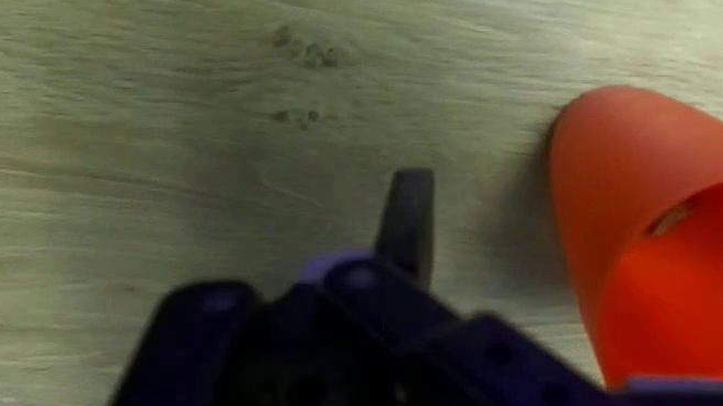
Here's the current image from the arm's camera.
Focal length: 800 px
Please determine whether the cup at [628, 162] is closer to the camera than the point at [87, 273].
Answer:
yes
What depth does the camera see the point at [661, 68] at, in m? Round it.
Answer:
0.32 m
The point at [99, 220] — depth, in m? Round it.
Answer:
0.34 m
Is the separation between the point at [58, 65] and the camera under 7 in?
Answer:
no
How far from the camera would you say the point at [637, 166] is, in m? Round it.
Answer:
0.23 m
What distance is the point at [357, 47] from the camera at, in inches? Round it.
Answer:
12 in
